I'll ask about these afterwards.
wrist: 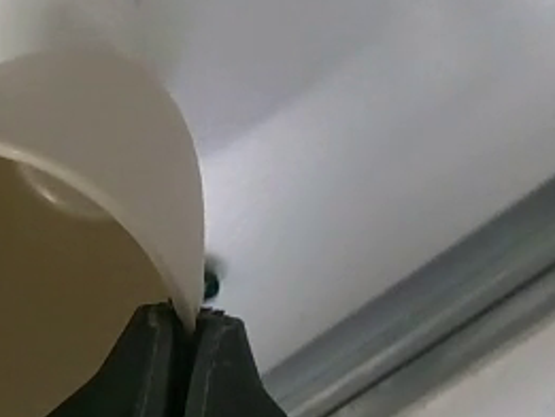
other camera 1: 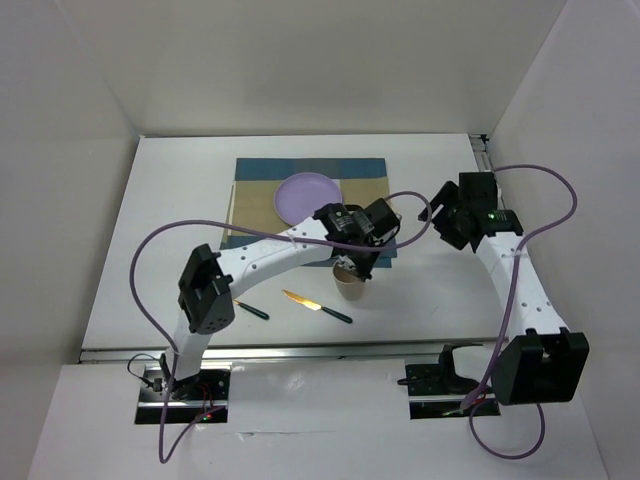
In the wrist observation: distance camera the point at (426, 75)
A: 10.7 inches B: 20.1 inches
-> A: 10.7 inches
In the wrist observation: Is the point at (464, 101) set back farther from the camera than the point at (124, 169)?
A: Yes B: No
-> A: Yes
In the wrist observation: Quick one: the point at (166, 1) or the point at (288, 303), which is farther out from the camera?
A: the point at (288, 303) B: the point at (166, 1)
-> A: the point at (288, 303)
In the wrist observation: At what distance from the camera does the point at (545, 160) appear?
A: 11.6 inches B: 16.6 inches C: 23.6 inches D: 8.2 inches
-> A: 11.6 inches
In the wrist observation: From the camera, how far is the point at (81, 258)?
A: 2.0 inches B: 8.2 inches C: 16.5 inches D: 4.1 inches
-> B: 8.2 inches
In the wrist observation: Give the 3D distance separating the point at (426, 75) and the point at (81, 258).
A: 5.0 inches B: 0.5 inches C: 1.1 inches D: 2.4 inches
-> A: 5.0 inches
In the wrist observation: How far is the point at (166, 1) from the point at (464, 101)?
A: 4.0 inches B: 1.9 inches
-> A: 4.0 inches
